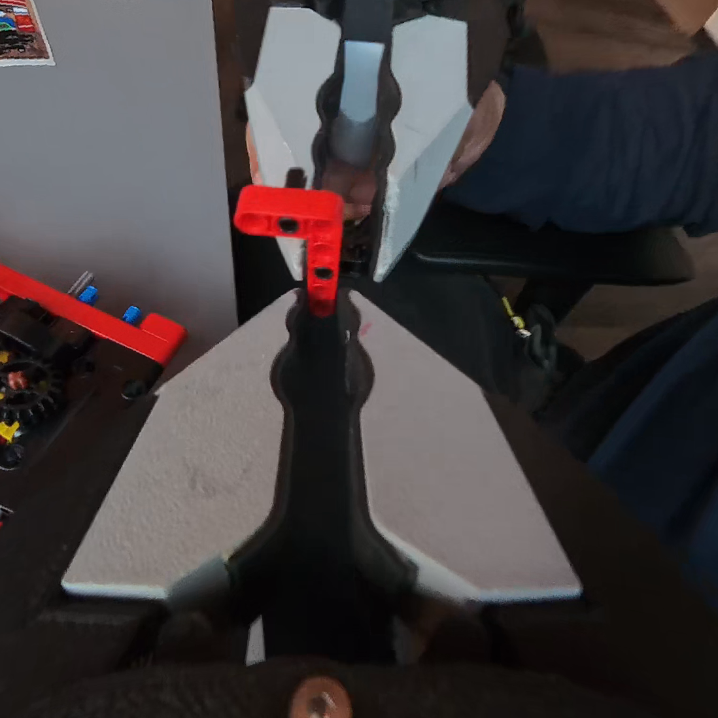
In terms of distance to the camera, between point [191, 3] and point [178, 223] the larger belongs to point [191, 3].
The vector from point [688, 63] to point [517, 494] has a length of 15 inches.
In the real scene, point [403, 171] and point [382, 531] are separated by 4 inches, point to point.
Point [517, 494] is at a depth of 3 inches.
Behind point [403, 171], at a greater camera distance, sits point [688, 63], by 7 inches.
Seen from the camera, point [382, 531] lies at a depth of 3 inches.
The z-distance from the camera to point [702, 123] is 13 inches.
